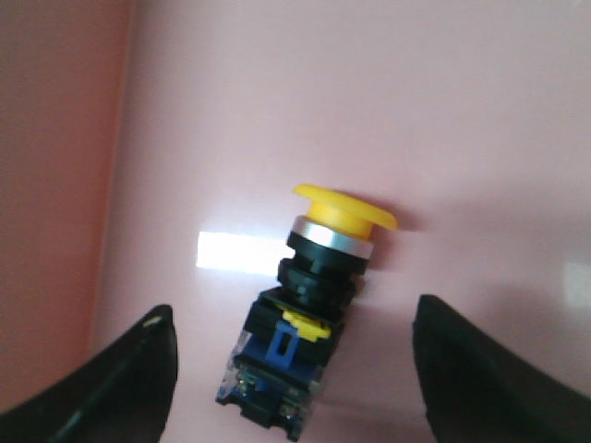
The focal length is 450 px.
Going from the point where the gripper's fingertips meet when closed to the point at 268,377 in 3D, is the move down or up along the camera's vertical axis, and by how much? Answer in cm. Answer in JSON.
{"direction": "down", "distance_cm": 2.1}

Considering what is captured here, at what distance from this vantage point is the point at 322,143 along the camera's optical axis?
187 millimetres

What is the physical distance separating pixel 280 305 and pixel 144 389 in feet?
0.214

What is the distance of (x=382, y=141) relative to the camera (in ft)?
0.598

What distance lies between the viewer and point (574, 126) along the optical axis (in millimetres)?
169

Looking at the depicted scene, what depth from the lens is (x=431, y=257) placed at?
0.571 feet

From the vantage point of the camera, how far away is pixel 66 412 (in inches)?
2.73

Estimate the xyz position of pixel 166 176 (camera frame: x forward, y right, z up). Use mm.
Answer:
(199, -55, 15)

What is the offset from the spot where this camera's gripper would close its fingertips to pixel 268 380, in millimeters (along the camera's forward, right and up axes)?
(29, -11, -22)

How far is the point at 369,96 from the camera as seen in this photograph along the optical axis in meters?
0.185

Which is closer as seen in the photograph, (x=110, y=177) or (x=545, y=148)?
(x=545, y=148)

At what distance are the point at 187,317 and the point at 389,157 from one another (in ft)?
0.347

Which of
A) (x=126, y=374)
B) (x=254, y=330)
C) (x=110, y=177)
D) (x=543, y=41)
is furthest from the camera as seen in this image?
(x=110, y=177)

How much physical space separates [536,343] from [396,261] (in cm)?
5.6

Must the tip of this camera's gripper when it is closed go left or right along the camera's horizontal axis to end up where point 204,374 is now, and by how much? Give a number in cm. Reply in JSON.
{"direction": "left", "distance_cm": 3.9}

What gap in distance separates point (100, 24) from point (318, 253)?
0.133 m

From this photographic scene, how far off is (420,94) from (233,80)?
0.079 meters

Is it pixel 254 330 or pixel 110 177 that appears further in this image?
pixel 110 177

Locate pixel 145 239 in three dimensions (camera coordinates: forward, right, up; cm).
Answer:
(19.8, -6.4, -1.2)

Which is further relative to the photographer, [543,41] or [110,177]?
[110,177]

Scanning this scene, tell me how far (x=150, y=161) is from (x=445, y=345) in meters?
0.150

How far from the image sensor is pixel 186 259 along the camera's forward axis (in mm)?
193

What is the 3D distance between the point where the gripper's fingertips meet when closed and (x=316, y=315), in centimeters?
3.0

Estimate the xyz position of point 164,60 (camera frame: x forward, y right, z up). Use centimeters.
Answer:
(20.6, -5.7, 6.8)

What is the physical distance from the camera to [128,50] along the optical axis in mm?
208

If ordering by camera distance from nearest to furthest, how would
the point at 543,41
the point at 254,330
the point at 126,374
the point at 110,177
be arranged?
the point at 126,374 < the point at 254,330 < the point at 543,41 < the point at 110,177

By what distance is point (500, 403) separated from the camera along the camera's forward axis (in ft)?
0.240
